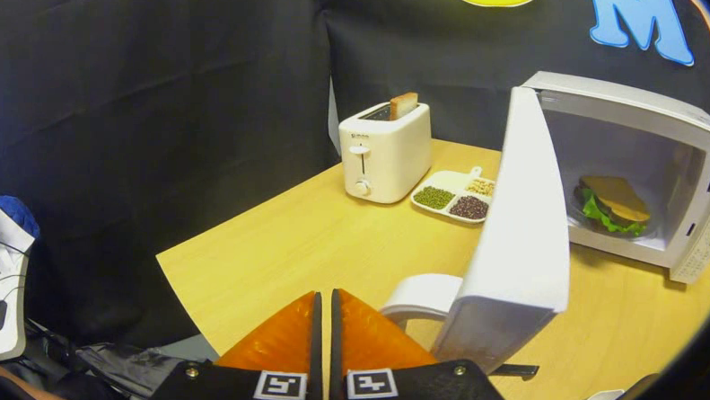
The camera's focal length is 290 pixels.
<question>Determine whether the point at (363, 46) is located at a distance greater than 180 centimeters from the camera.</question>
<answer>nope</answer>
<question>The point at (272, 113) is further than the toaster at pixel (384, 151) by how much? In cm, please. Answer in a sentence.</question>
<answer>My estimate is 40.9 centimeters.</answer>
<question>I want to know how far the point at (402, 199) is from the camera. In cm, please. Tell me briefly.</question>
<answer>Depth: 55.1 centimeters.</answer>
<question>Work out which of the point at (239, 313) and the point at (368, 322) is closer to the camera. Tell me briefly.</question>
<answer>Going with the point at (368, 322).</answer>
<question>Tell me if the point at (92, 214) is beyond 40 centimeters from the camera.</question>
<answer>yep</answer>
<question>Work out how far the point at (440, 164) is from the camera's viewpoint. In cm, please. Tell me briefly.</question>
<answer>65.9 centimeters.</answer>
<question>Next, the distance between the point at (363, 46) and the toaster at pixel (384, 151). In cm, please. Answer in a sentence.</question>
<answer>The distance is about 63.6 centimeters.</answer>
